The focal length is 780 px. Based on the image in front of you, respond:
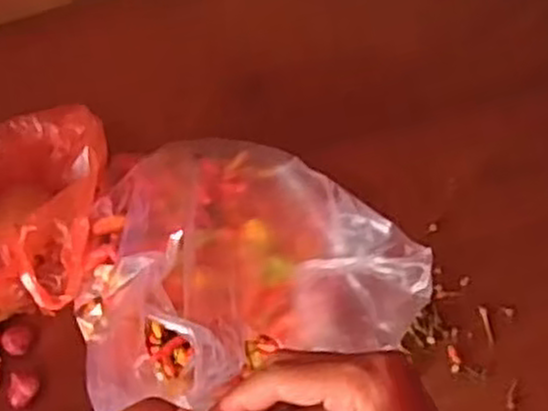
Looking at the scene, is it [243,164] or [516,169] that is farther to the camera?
[516,169]

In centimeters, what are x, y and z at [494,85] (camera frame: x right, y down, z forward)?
(21.2, -11.7, 78.5)

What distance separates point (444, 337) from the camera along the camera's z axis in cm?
70.8

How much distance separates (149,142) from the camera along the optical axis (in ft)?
2.481

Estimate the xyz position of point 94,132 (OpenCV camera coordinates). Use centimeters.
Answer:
(-16.2, -6.6, 69.4)

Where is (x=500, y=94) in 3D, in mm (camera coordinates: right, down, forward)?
(218, -108, 784)

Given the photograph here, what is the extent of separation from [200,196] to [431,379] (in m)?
0.250

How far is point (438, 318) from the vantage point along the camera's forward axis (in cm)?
71.3

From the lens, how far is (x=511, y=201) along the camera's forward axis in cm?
76.4

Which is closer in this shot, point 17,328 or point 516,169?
point 17,328

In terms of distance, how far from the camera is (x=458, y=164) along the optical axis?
763 millimetres

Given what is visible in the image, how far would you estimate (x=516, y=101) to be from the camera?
0.786 metres

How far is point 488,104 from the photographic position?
78.2 centimetres

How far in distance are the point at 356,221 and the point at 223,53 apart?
241mm

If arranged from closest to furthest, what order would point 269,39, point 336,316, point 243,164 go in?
point 336,316 → point 243,164 → point 269,39

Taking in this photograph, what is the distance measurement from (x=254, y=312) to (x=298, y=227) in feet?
0.271

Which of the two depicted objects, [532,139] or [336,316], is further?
[532,139]

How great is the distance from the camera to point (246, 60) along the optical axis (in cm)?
76.4

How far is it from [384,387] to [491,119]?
50.1 centimetres

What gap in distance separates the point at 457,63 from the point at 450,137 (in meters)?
0.074

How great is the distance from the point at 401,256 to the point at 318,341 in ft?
0.320

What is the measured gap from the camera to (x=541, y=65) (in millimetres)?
798

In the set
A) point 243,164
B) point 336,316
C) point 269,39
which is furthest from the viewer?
point 269,39
